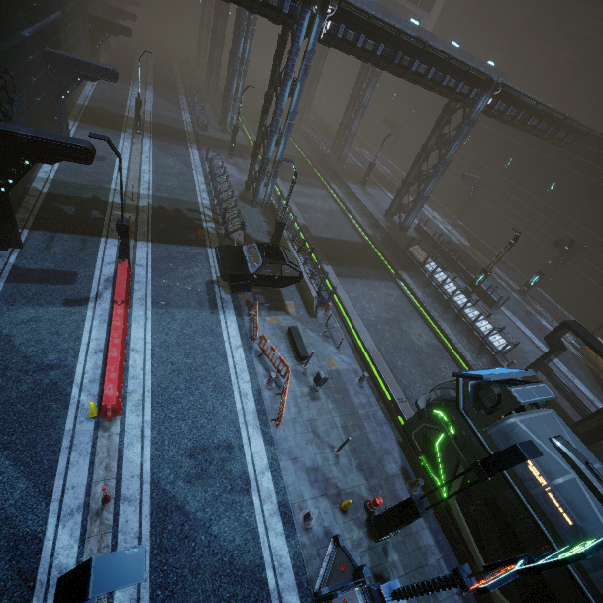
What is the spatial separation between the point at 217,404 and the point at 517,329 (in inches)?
861

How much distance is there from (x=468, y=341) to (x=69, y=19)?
119 feet

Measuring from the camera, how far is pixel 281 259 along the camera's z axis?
14.8m

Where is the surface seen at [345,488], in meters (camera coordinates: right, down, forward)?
(1.44, 6.22, 10.48)

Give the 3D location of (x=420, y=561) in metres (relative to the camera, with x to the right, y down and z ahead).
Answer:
(3.62, 7.95, 9.64)

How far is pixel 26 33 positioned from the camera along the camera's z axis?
50.3 ft

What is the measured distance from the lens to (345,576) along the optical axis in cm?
821

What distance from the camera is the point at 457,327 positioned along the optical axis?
21.3 metres

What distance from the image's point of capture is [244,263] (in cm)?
1447

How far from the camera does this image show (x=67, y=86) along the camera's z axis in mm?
19103

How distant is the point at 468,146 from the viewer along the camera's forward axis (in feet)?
124

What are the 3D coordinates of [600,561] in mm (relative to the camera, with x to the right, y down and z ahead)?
(8087, 7058, 8644)

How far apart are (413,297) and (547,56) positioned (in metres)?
45.7

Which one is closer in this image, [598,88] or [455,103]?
[455,103]

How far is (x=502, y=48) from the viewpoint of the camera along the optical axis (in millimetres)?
48886

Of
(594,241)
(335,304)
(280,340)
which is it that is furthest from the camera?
(594,241)

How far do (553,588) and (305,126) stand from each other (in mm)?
47962

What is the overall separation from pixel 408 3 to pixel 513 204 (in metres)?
41.5

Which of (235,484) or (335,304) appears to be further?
(335,304)

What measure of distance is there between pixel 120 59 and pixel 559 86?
5715 cm

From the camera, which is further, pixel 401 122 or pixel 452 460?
pixel 401 122

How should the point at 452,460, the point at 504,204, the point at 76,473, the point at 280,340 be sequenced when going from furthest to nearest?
the point at 504,204 > the point at 280,340 > the point at 452,460 > the point at 76,473

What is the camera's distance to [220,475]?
9.49m
